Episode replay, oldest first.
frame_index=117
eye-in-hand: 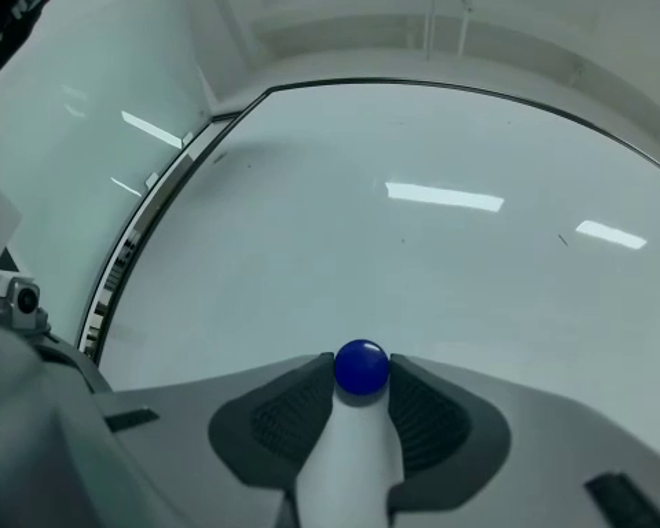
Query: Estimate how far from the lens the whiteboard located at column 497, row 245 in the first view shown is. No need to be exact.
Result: Around 121 mm
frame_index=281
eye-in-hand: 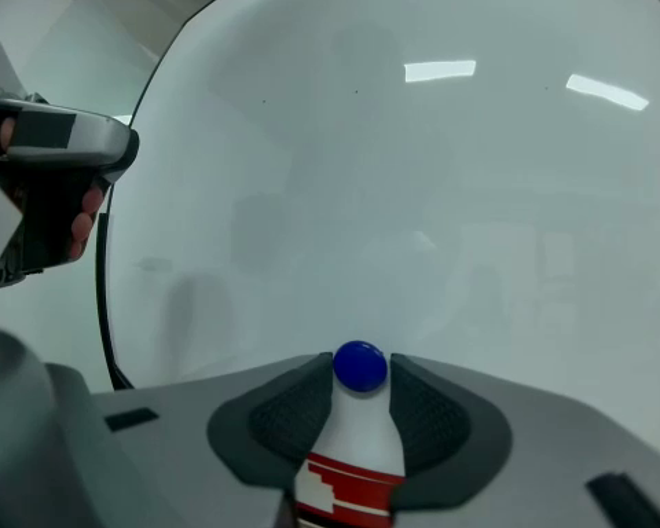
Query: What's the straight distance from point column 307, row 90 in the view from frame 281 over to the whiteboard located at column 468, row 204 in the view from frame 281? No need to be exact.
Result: Around 160 mm
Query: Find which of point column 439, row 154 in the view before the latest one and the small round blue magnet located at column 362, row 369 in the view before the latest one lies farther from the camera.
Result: Point column 439, row 154 in the view before the latest one
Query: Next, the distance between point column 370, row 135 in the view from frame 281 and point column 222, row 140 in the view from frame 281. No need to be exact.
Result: Around 145 mm
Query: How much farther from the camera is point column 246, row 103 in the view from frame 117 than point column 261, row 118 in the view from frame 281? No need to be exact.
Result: 958 mm
